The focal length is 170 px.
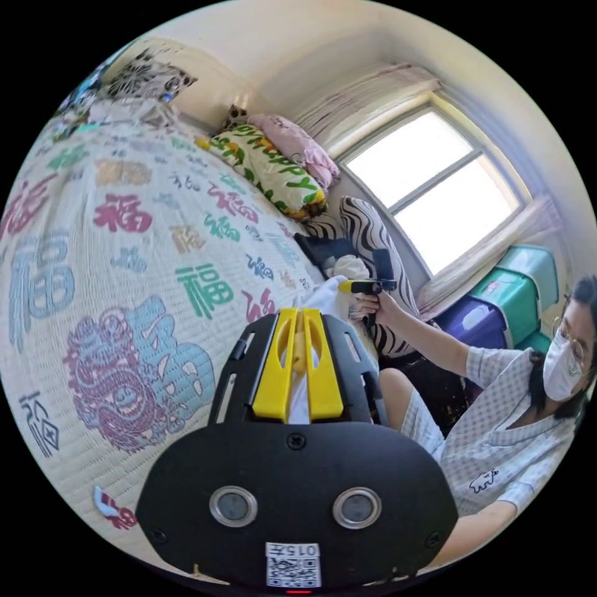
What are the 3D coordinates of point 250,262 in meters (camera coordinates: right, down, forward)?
(-0.109, -0.094, 0.364)

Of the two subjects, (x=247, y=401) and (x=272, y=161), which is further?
(x=272, y=161)

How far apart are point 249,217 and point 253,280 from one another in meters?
0.272

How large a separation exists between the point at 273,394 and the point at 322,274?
2.245 ft

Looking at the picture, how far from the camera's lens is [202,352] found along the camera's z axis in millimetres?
192

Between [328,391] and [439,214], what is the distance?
166.4 centimetres

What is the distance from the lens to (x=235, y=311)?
267 millimetres

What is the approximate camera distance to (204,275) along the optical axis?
25.4 cm

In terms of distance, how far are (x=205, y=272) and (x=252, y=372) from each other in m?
0.244

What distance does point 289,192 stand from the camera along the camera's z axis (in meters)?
0.761

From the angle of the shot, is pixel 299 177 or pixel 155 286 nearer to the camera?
pixel 155 286

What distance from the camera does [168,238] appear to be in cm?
22.7

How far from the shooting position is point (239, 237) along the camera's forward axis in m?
0.384

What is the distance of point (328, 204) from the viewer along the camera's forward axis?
1.079 m

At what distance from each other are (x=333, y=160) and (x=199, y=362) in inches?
67.82

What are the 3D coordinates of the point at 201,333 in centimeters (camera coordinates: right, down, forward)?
(-12.9, 3.6, 20.4)

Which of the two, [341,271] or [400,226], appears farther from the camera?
[400,226]

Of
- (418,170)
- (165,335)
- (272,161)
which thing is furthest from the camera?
(418,170)

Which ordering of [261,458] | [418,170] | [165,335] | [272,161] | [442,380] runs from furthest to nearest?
[418,170]
[272,161]
[442,380]
[165,335]
[261,458]

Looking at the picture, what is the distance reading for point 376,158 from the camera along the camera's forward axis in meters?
1.098

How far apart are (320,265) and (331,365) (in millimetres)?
683

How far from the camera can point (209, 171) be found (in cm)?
46.7

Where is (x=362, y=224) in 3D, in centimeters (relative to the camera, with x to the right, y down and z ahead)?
(32.6, -42.0, 81.3)
